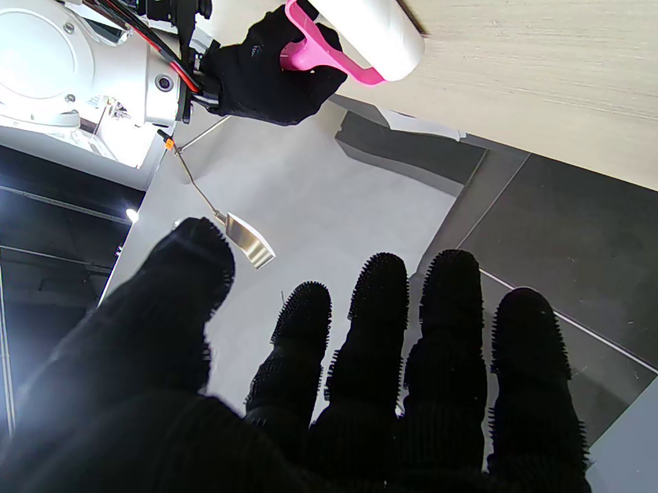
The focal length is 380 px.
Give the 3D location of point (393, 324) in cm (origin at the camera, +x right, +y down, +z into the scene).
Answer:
(2.0, 2.4, 11.3)

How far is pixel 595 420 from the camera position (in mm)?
377

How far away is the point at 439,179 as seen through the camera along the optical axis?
60.9cm

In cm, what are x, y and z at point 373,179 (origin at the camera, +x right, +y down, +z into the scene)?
(8.5, -12.7, 71.0)

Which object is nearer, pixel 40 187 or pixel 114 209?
pixel 40 187

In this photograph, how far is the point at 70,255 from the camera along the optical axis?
15.343 ft

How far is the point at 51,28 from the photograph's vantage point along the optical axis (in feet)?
0.800

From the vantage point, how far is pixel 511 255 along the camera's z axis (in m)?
0.487

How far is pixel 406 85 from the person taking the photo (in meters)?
0.450

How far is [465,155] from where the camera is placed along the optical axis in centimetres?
59.6

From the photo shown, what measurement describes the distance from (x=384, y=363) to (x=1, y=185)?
6.410m

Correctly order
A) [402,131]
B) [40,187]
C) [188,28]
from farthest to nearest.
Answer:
1. [40,187]
2. [402,131]
3. [188,28]

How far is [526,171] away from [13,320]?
424.9cm

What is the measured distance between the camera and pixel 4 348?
2.988 m

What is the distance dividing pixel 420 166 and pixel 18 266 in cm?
480.3

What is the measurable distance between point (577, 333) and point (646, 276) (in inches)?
3.59

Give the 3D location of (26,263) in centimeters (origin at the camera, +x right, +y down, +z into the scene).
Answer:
(-331.3, 18.5, 407.9)

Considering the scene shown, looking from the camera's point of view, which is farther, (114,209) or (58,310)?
(114,209)

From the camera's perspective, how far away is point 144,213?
104.0 centimetres

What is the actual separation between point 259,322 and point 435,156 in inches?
18.14

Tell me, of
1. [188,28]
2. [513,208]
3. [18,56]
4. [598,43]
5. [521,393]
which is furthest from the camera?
[513,208]

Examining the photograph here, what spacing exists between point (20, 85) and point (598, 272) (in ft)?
1.823

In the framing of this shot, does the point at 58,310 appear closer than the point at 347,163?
No
